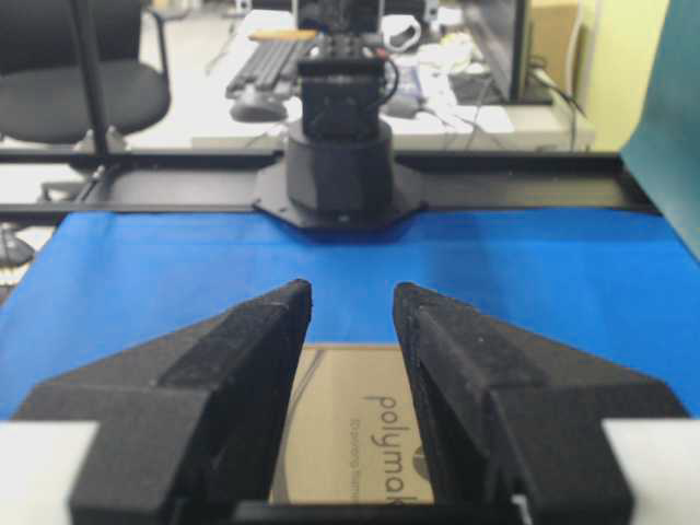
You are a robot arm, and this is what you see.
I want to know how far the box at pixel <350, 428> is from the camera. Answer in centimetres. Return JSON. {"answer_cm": 39.0}
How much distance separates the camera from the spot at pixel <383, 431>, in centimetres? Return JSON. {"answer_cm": 38.6}
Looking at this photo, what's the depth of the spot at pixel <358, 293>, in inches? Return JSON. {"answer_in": 21.1}
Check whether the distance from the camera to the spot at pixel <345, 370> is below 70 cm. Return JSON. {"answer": true}
